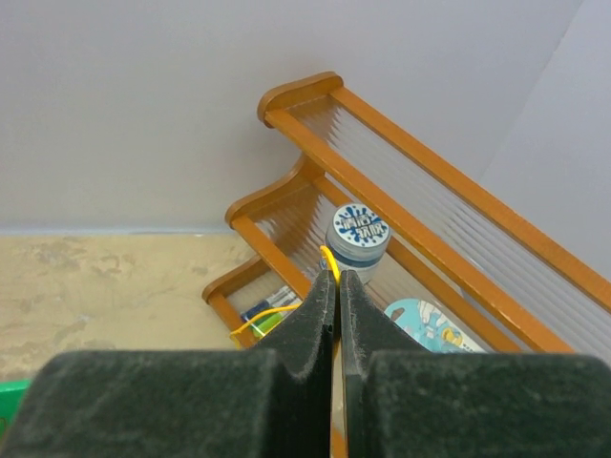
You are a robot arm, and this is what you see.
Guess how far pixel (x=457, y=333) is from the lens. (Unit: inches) 16.8
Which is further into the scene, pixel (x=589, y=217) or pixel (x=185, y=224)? pixel (x=185, y=224)
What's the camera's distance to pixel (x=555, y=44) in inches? 19.3
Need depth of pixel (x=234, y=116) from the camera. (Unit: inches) 20.6
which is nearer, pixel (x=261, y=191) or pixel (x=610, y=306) pixel (x=610, y=306)
